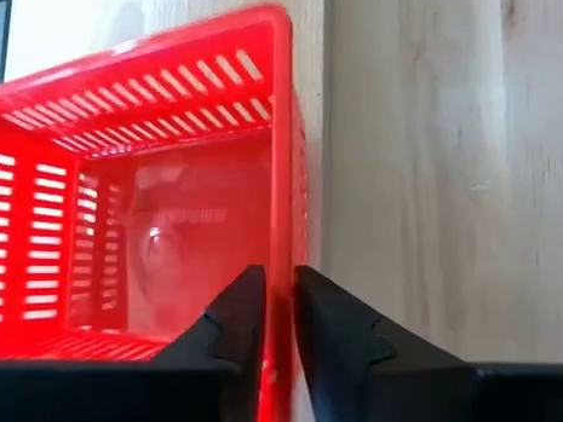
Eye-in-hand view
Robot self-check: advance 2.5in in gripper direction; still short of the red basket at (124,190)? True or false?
true

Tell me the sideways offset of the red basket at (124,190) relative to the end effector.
left: 7.7cm

